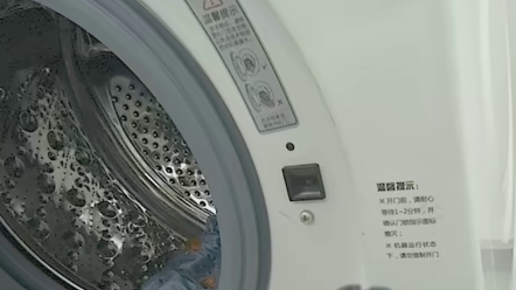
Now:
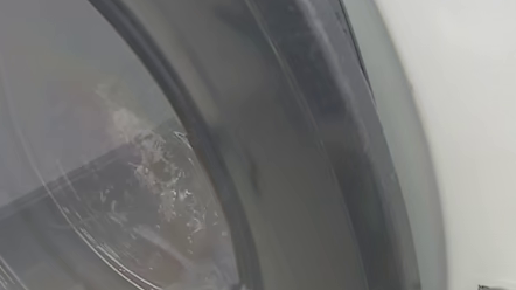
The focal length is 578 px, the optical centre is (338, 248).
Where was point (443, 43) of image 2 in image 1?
[313, 8]
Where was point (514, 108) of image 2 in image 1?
[370, 42]
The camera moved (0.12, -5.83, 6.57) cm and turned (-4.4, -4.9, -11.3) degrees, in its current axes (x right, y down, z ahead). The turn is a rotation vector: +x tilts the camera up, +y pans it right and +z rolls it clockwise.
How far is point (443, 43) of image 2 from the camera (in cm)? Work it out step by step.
Match in image 1: (313, 8)
Lens distortion: small
Without the rotation = (313, 8) rotated by (4.4, 4.9, 11.3) degrees = (416, -42)
Parallax in y = -42 - 43 = -85 px
Pixels from centre = -42 - 248 = -290 px
Depth = (focal length × move down - pixels from centre × move ahead) / parallax = (578 × (-5.83) - (-290) × 6.57) / (-85) = (-3369.74 - (-1905.3)) / (-85) = -1464.44 / (-85) = 17.2 cm
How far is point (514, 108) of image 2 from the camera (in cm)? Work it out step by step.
Match in image 1: (370, 42)
Lens distortion: small
Without the rotation = (370, 42) rotated by (4.4, 4.9, 11.3) degrees = (468, 4)
Parallax in y = 4 - 108 = -104 px
Pixels from centre = 4 - 248 = -244 px
Depth = (focal length × move down - pixels from centre × move ahead) / parallax = (578 × (-5.83) - (-244) × 6.57) / (-104) = (-3369.74 - (-1603.08)) / (-104) = -1766.66 / (-104) = 17.0 cm
